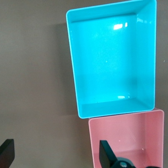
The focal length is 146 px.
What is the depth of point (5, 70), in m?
0.536
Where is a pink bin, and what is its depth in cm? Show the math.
Location: (158, 142)
Edges: (91, 148), (163, 137)
Apparent size = sqrt((163 - 91)^2 + (148 - 137)^2) = 73 px
True size ≈ 26.5 cm
Depth = focal length * true size / apparent size = 146 * 26.5 / 73 = 53.0 cm
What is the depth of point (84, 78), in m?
0.536
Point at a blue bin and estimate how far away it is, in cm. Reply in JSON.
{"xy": [147, 56], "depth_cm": 44.8}
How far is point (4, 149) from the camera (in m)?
0.127
